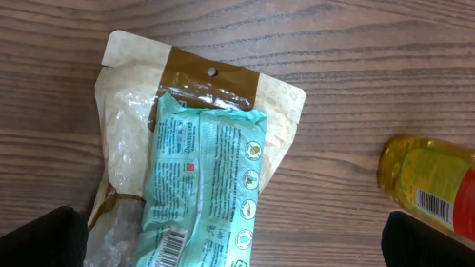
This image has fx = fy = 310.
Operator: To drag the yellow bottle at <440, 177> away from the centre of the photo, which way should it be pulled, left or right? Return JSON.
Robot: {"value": "right"}
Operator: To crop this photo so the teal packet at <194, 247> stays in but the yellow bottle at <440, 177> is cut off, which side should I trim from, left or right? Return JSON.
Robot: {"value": "right"}
